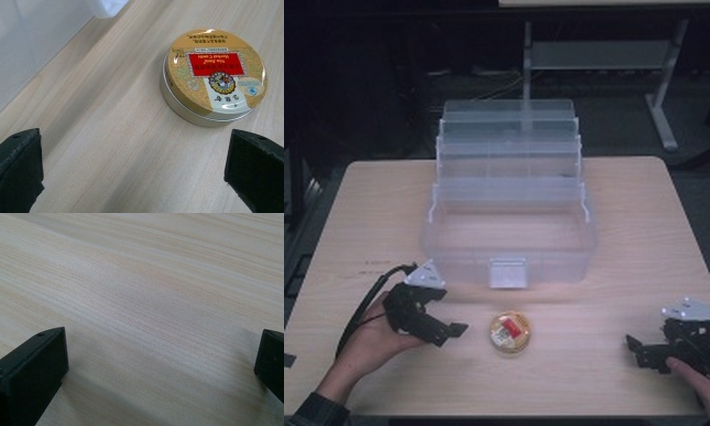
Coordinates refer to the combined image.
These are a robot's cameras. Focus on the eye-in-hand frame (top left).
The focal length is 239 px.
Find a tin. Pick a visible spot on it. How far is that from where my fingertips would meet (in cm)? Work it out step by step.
Where the fingertips would meet: at (135, 140), depth ≈ 11.2 cm
Tin: at (213, 77), depth ≈ 15.7 cm
Forward = object depth - fingertip depth = 15.7 - 11.2 = 4.5 cm
Right of the fingertips ≈ 5.6 cm
Down from the fingertips ≈ -3.9 cm
Distance = √(forward² + right² + down²) = √(4.5² + 5.6² + (-3.9)²) = 8.2 cm
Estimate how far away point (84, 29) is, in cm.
19.4
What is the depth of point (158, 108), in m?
0.172
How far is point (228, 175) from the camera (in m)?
0.093
